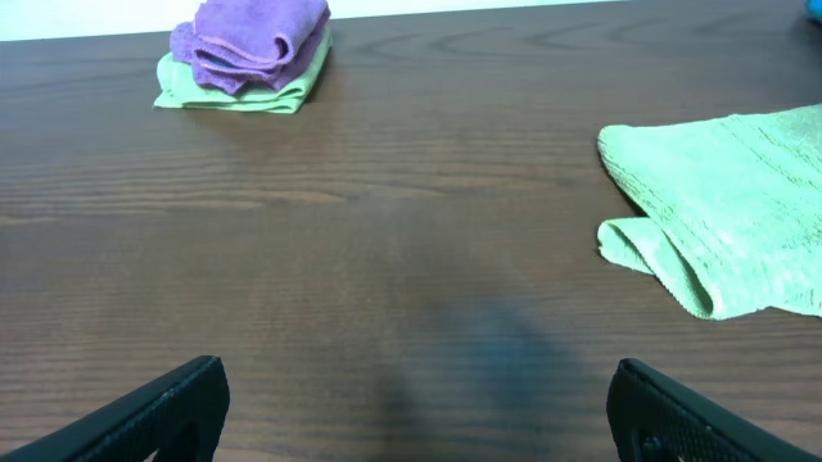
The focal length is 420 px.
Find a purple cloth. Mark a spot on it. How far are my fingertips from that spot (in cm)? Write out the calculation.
Where the fingertips would meet: at (408, 379), depth ≈ 9.5 cm
Purple cloth: at (252, 32), depth ≈ 36.2 cm
Ahead = object depth − fingertip depth = 36.2 − 9.5 = 26.7 cm
Right of the fingertips ≈ -13.9 cm
Down from the fingertips ≈ -20.9 cm
Distance = √(ahead² + right² + down²) = √(26.7² + (-13.9)² + (-20.9)²) = 36.6 cm
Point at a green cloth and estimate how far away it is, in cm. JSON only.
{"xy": [721, 175], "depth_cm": 31.9}
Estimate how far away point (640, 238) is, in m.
0.268
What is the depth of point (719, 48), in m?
0.457
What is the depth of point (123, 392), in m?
0.224
